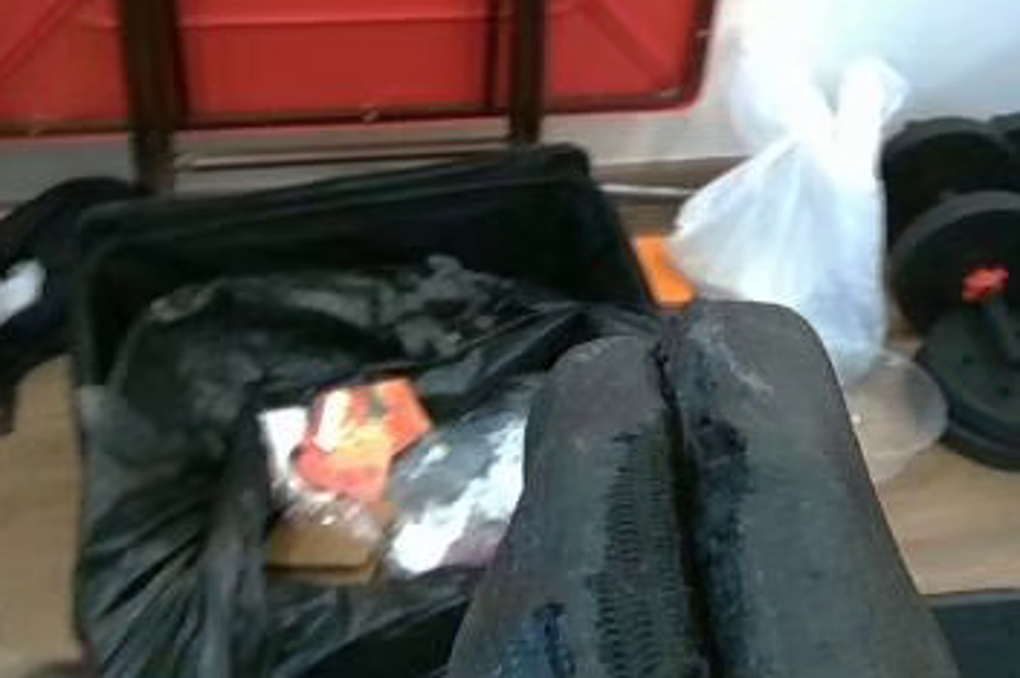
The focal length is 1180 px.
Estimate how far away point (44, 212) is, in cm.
126.7
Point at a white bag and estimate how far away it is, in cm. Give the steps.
Pixel: (786, 227)
Endpoints: (685, 204), (881, 223)
Size in pixels = sqrt((881 - 685)^2 + (223 - 204)^2) = 197 px
Actual size ≈ 22.1 cm
Depth = focal length * actual size / size in pixels = 1180 * 22.1 / 197 = 132.4 cm
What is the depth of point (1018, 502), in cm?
120.2
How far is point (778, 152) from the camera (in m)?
1.32
